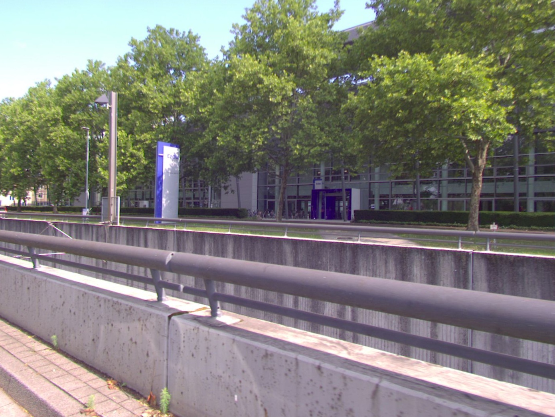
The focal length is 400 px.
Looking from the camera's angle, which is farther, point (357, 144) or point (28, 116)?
point (28, 116)

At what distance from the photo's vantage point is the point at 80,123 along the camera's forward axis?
40229 mm

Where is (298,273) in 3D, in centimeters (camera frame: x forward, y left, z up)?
(1142, -57, -179)

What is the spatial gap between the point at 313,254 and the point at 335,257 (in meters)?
0.71

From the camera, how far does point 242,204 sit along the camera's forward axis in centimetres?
5809

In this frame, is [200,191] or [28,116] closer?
[28,116]

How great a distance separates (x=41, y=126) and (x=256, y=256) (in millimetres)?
42677

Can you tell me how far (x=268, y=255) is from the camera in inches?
475

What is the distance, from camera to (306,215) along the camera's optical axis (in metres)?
50.5

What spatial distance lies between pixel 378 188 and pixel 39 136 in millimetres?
46571

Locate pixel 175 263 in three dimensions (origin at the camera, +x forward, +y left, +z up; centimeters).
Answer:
(1481, 385, -201)

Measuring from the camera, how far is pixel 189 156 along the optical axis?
1150 inches

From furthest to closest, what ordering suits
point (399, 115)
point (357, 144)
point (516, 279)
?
1. point (357, 144)
2. point (399, 115)
3. point (516, 279)

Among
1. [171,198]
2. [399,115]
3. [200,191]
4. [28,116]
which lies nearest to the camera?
[399,115]

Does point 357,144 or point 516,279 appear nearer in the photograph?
point 516,279

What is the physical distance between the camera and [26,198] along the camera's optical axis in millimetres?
52111

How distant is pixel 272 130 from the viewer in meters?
23.5

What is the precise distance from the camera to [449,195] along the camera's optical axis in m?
48.6

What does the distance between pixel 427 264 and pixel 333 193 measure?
129ft

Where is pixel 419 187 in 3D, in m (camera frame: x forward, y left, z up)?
(50.61, -17.54, 2.54)

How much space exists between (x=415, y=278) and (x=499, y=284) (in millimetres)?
1649

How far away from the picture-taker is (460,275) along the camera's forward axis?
880cm

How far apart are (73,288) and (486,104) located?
67.3 ft
